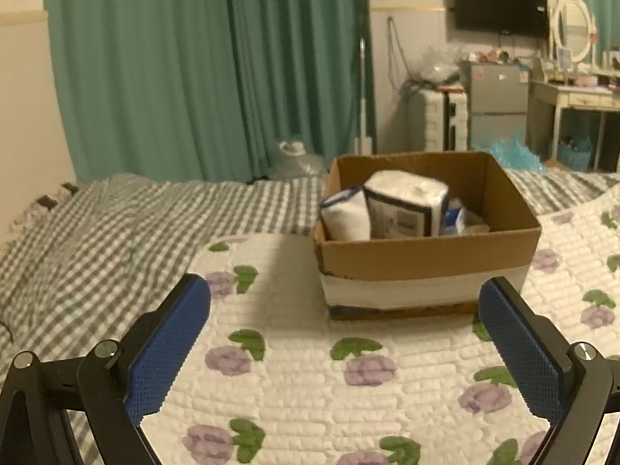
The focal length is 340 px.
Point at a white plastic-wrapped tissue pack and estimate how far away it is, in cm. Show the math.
Pixel: (406, 203)
Opposite edges: (367, 204), (448, 204)
Apparent size = 448 - 367 = 81 px
Actual size: about 8.1 cm
Depth = focal length * actual size / apparent size = 340 * 8.1 / 81 = 34.0 cm
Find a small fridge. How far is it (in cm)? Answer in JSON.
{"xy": [497, 87], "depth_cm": 169.4}
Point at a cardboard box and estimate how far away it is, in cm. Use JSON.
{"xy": [385, 279], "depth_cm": 29.1}
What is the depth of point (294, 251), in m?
0.414
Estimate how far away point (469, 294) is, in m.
0.301
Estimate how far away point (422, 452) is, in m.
0.190
